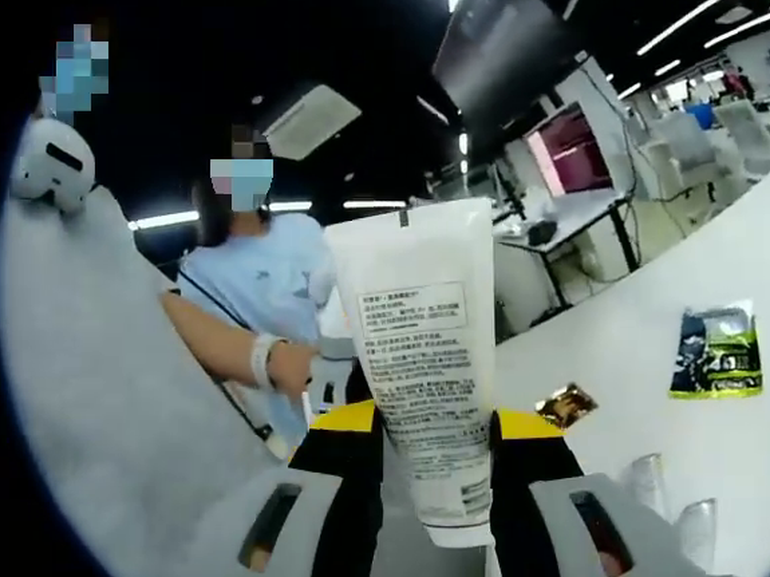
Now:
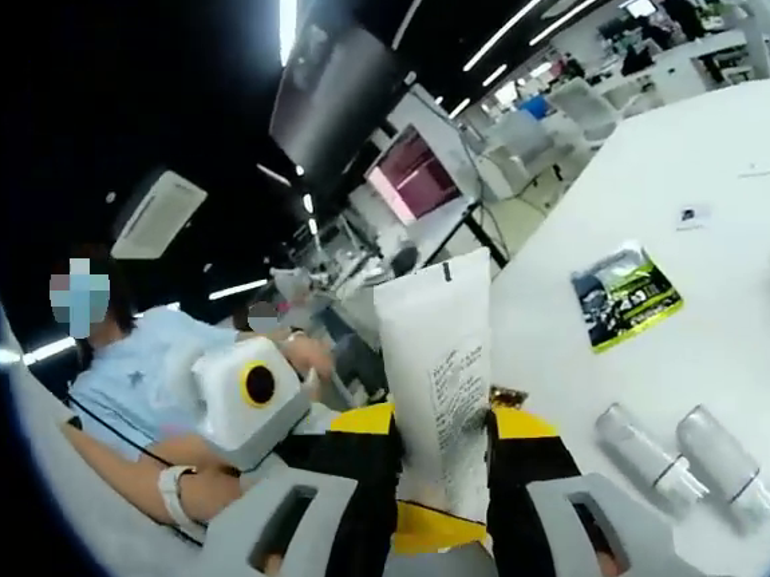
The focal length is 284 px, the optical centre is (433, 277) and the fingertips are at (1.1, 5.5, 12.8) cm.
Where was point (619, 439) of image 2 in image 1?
[644, 488]
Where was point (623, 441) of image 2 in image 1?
[646, 491]
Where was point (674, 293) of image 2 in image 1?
[758, 377]
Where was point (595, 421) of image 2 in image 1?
[634, 460]
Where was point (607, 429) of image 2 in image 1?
[641, 473]
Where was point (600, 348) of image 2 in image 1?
[675, 395]
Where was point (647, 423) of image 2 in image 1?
[670, 487]
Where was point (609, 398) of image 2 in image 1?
[659, 447]
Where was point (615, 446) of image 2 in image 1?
[637, 491]
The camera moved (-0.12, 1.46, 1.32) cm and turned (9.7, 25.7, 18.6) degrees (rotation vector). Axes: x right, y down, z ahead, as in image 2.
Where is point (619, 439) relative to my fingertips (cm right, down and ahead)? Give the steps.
In image 1: (644, 488)
Lens distortion: too large to triangulate
Estimated depth ≈ 15.0 cm
Right of the camera ≈ 13.6 cm
Down from the camera ≈ 11.9 cm
Offset = (right, down, depth) - fingertips = (13.6, 11.9, 15.0) - (1.1, 5.5, 12.8) = (12.5, 6.4, 2.2) cm
Between the fingers? no
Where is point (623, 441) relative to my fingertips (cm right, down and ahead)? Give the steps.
In image 1: (646, 491)
Lens distortion: too large to triangulate
Estimated depth ≈ 14.6 cm
Right of the camera ≈ 13.7 cm
Down from the camera ≈ 11.9 cm
Offset = (right, down, depth) - fingertips = (13.7, 11.9, 14.6) - (1.1, 5.5, 12.8) = (12.6, 6.4, 1.8) cm
Between the fingers? no
